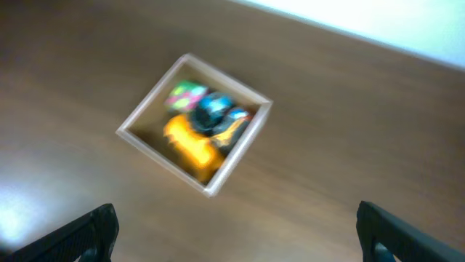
gripper lateral delta to the orange toy animal	Left by 51 mm.
